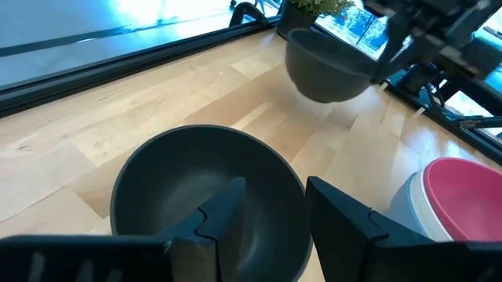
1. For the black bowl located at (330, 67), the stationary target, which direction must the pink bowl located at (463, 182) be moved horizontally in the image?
left
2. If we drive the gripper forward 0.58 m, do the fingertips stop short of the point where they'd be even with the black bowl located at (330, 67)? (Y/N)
N
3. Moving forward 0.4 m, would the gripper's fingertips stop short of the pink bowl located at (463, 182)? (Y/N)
N
